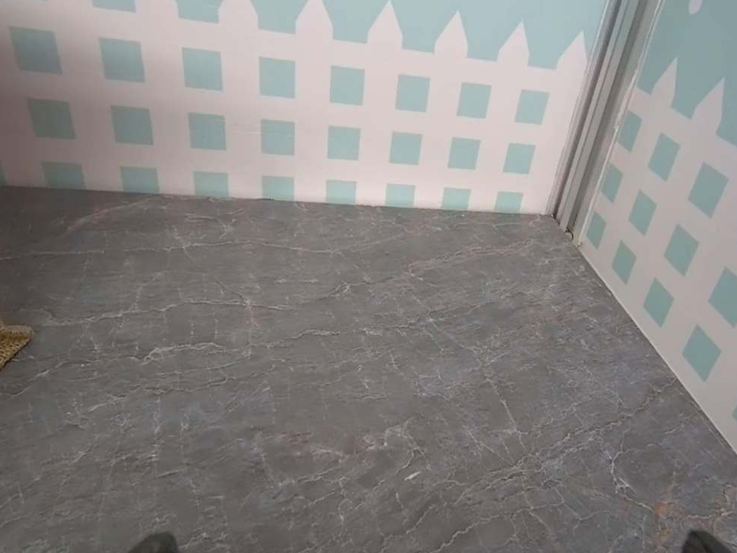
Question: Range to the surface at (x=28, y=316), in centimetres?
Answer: About 32.4 cm.

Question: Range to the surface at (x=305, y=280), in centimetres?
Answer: About 37.9 cm.

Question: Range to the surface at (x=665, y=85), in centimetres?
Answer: About 41.0 cm.

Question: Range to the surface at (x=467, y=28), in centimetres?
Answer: About 45.1 cm.

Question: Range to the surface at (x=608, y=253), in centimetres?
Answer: About 49.1 cm.

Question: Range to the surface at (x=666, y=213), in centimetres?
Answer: About 40.9 cm.

